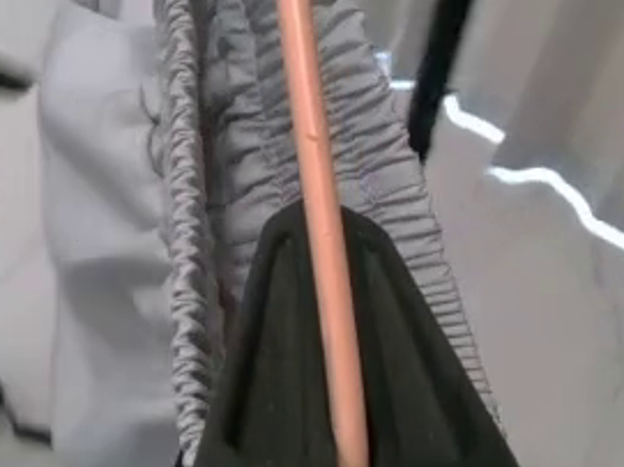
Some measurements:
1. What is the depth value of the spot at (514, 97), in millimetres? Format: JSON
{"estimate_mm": 1601}
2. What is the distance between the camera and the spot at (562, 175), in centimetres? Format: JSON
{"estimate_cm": 165.3}
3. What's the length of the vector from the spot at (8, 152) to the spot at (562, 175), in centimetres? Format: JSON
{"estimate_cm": 118.7}
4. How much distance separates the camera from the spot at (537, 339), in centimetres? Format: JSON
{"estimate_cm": 138.5}
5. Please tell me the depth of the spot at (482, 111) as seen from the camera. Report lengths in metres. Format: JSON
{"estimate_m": 1.757}
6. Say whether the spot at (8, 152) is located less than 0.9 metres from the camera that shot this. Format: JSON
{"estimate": false}
